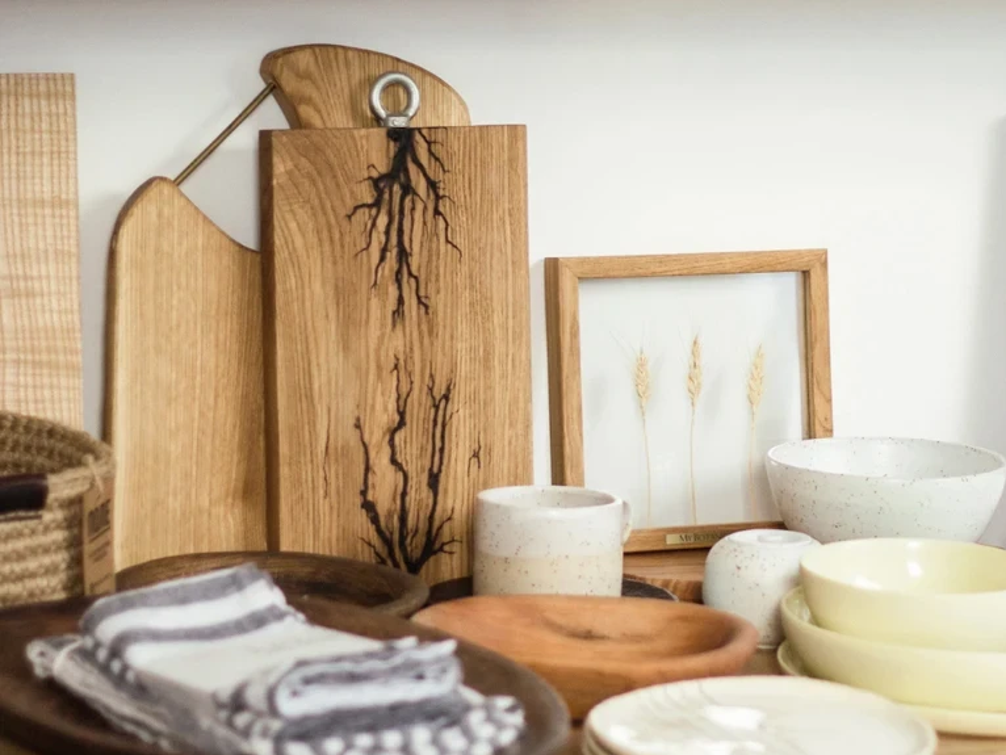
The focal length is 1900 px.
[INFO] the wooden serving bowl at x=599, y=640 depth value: 1117 mm.
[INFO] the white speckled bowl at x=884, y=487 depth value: 1226 mm.
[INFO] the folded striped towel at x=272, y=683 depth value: 892 mm.
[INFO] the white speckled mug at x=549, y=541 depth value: 1161 mm.
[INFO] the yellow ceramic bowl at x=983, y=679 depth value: 1037 mm.
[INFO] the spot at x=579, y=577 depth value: 1166 mm.
